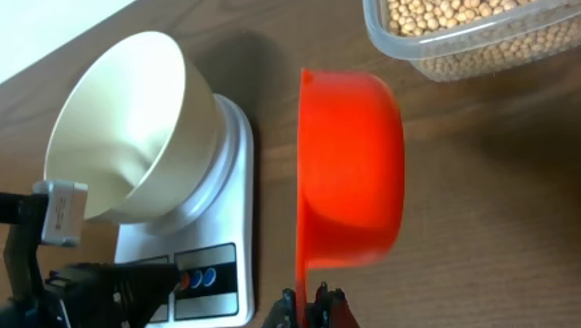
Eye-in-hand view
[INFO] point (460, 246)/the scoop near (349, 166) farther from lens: Point (460, 246).
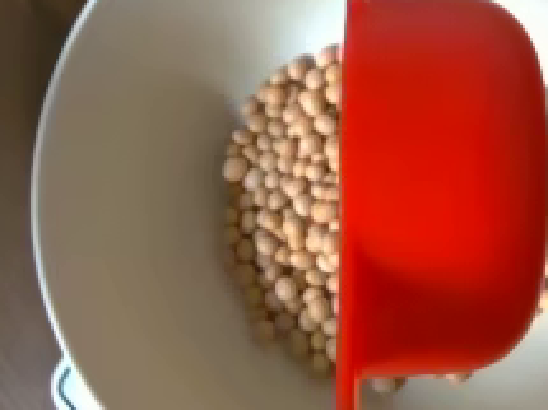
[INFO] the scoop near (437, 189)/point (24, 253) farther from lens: Point (24, 253).
